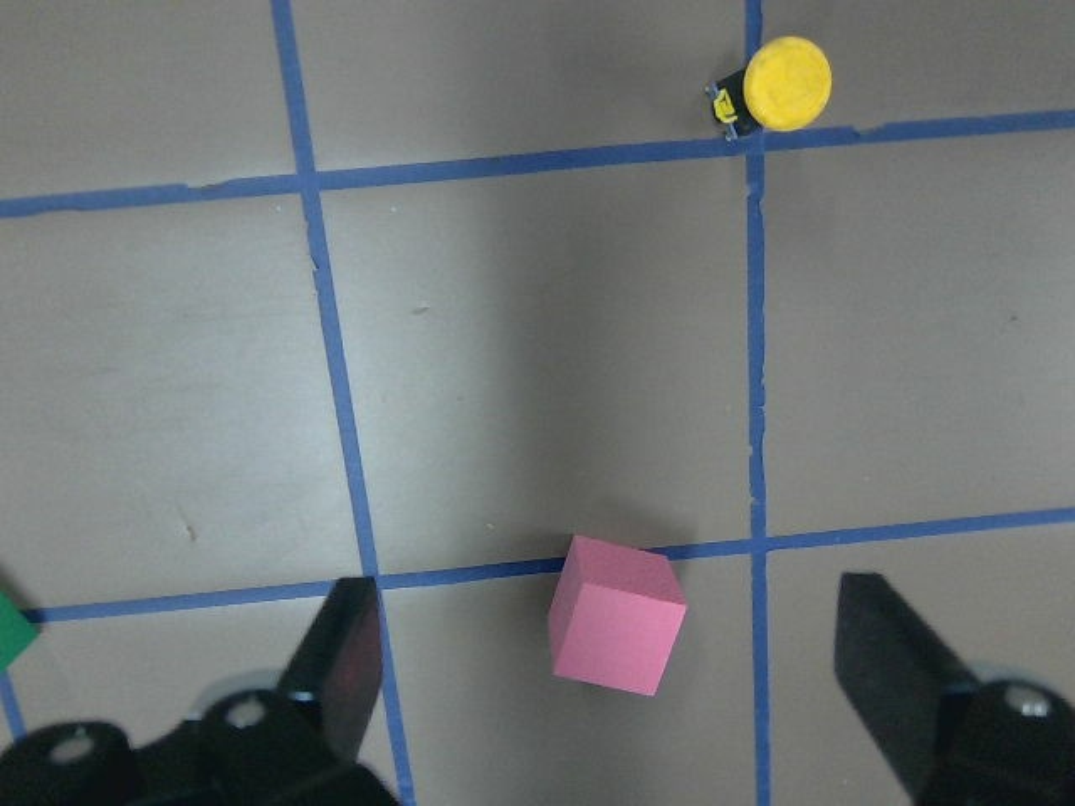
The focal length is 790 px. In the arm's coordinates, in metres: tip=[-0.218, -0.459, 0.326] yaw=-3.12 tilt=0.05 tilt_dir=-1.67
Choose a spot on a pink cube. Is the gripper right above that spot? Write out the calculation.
Pink cube: at (617, 612)
Spot straight below the gripper: (579, 386)
Gap right in the image ≈ 0.019 m
Gap up in the image ≈ -0.115 m
Image right, in the arm's axes = (cos(yaw), sin(yaw)) = (cos(-3.12), sin(-3.12)) = (-1.000, -0.022)
Image up, in the arm's axes = (-sin(yaw), cos(yaw)) = (0.022, -1.000)
Move = gap right × image right + gap up × image up = 0.019 × (-1.000, -0.022) + (-0.115) × (0.022, -1.000) = (-0.022, 0.115) m
New position = tip + move = (-0.218, -0.459) + (-0.022, 0.115) = (-0.240, -0.344) m
Distance to move = √((-0.022)² + 0.115²) = 0.117 m
Lined up (within 0.02 m)? 0.117 ≥ 0.02, so no
